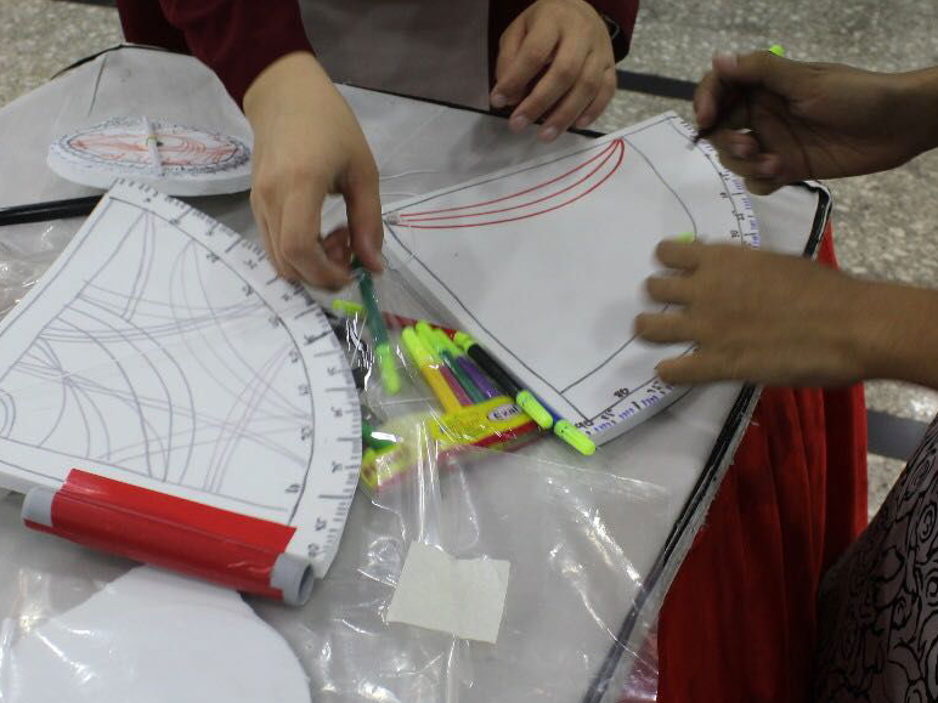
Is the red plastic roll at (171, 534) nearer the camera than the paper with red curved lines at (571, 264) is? yes
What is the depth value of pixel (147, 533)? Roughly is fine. about 68 centimetres
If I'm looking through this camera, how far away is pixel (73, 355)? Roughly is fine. about 80 centimetres
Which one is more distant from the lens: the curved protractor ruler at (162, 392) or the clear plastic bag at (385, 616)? the curved protractor ruler
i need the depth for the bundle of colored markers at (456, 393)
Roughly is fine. about 80 centimetres
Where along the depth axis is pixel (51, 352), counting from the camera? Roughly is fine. about 80 centimetres
